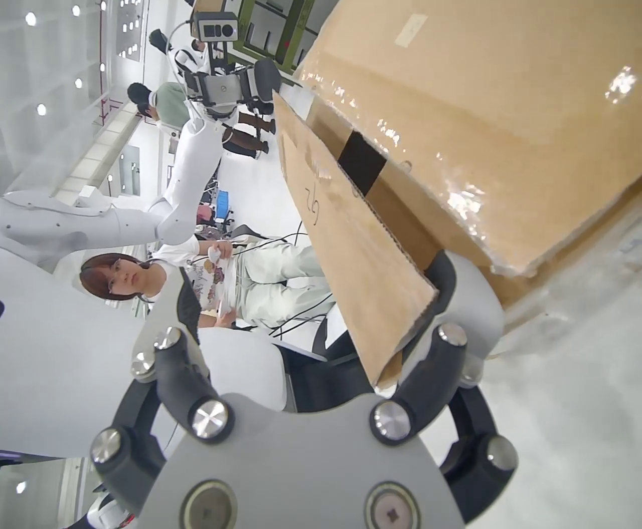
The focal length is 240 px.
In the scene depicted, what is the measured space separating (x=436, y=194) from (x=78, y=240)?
0.632 meters

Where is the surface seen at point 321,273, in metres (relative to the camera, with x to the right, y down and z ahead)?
(0.043, 0.070, 0.971)

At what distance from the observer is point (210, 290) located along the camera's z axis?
44.02 inches

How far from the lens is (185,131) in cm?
51.0

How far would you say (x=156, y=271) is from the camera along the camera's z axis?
0.995 m

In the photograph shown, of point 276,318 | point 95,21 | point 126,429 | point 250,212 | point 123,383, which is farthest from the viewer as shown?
point 95,21

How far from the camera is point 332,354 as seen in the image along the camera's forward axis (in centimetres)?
87.1

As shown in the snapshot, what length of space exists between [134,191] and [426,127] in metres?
6.694

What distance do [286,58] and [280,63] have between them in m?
0.084

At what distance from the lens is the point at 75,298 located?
0.344m

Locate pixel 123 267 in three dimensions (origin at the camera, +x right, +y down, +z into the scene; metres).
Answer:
(-0.717, 0.045, 0.908)

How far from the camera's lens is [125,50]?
482.5 cm

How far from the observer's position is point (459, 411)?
0.072m

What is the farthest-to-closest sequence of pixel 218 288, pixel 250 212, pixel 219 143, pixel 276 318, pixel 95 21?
pixel 95 21 → pixel 250 212 → pixel 218 288 → pixel 276 318 → pixel 219 143

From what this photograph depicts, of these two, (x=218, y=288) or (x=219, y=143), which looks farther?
(x=218, y=288)

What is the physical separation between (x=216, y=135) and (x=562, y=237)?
0.574 metres

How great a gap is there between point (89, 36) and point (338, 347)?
7.371 m

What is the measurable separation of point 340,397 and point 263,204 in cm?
266.8

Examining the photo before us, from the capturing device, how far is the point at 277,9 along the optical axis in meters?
1.440

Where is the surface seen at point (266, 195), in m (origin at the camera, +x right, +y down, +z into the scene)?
(-0.552, -0.759, 3.012)

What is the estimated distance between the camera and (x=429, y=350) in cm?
6.8

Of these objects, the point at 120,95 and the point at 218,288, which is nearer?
the point at 218,288

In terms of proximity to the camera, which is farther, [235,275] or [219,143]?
[235,275]
